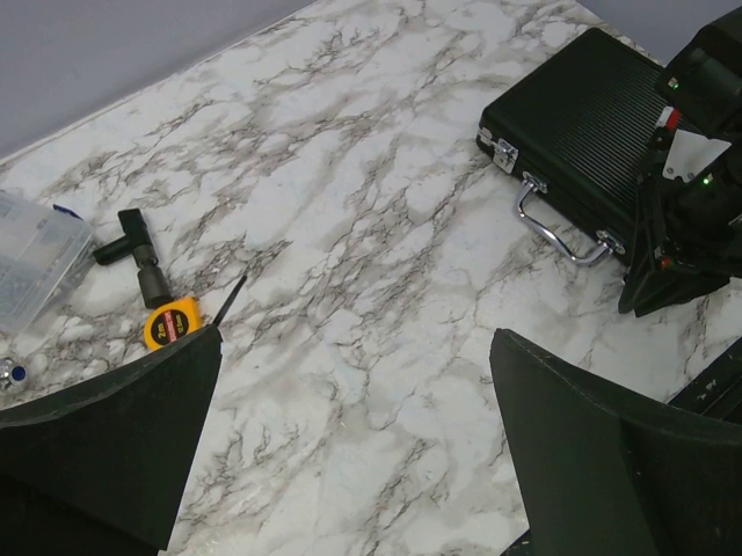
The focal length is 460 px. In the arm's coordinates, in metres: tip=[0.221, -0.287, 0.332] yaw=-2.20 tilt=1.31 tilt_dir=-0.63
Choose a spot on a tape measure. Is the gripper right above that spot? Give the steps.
Tape measure: pixel (176, 319)
Spot straight below the gripper: (375, 442)
Offset right in the picture ≈ -0.205 m
Offset up in the picture ≈ 0.120 m
Picture right, in the arm's axes = (cos(yaw), sin(yaw)) = (cos(-2.20), sin(-2.20)) = (-0.589, -0.808)
Picture up, in the arm's axes = (-sin(yaw), cos(yaw)) = (0.808, -0.589)
Move = offset right × picture right + offset up × picture up = -0.205 × (-0.589, -0.808) + 0.120 × (0.808, -0.589) = (0.218, 0.095) m
Target = tip + move = (0.221, -0.287) + (0.218, 0.095) = (0.439, -0.192) m
Length of the move = √(0.218² + 0.095²) = 0.238 m
Lined up (within 0.02 m)? 0.238 ≥ 0.02, so no
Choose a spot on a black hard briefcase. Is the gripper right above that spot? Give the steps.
Black hard briefcase: pixel (570, 130)
Spot straight below the gripper: (375, 442)
Offset right in the picture ≈ 0.217 m
Offset up in the picture ≈ 0.312 m
Picture right, in the arm's axes = (cos(yaw), sin(yaw)) = (cos(-2.20), sin(-2.20)) = (-0.589, -0.808)
Picture up, in the arm's axes = (-sin(yaw), cos(yaw)) = (0.808, -0.589)
Move = offset right × picture right + offset up × picture up = 0.217 × (-0.589, -0.808) + 0.312 × (0.808, -0.589) = (0.124, -0.359) m
Target = tip + move = (0.221, -0.287) + (0.124, -0.359) = (0.345, -0.646) m
Length of the move = √(0.124² + (-0.359)²) = 0.380 m
Lined up (within 0.02 m)? 0.380 ≥ 0.02, so no
